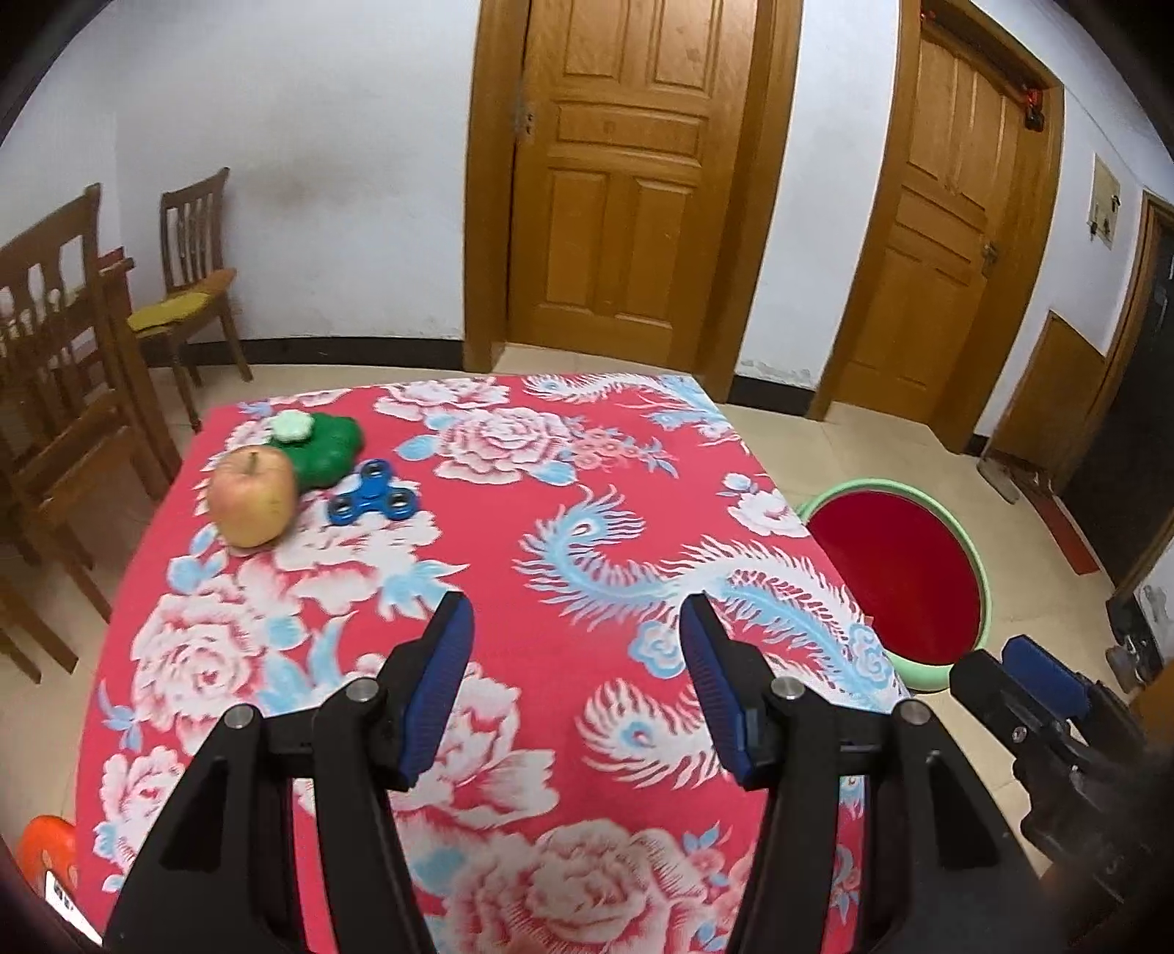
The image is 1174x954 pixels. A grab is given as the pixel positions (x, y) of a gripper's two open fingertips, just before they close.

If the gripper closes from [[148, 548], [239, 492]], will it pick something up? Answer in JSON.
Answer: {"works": false, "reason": "finger_hits_object"}

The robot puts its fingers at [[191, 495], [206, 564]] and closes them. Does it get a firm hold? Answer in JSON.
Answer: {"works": false, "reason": "misses"}

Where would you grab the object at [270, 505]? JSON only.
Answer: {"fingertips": [[205, 530], [304, 469]]}

